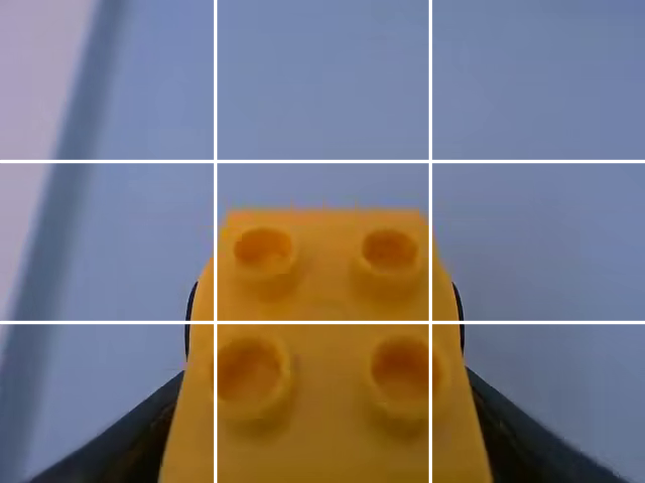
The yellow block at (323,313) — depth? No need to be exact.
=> 7 cm
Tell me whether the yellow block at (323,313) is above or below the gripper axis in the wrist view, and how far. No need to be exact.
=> up by 3 cm
